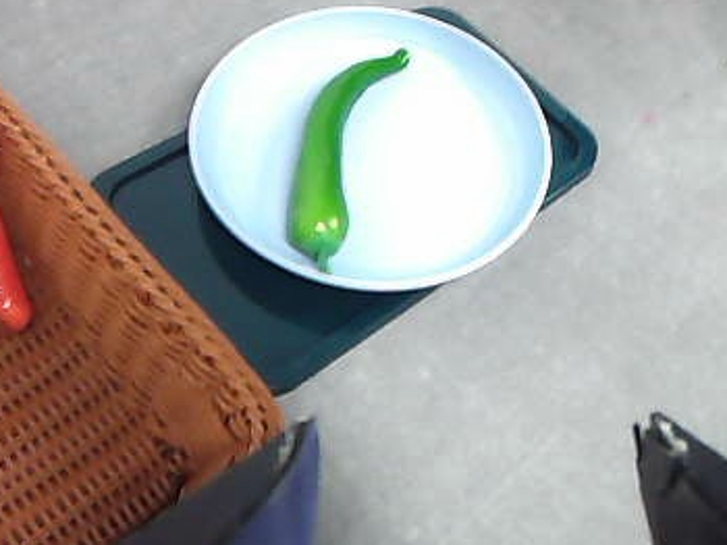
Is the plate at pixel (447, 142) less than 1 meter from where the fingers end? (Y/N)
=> Y.
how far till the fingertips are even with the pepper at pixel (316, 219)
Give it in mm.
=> Approx. 354 millimeters.
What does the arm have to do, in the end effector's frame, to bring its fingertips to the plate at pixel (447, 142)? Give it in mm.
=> In the gripper frame, the offset from the fingertips to the plate at pixel (447, 142) is 21 millimeters to the left, 62 millimeters down and 440 millimeters forward.
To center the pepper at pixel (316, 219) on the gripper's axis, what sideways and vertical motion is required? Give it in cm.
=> Move 8.7 centimeters to the left and 8.2 centimeters down.
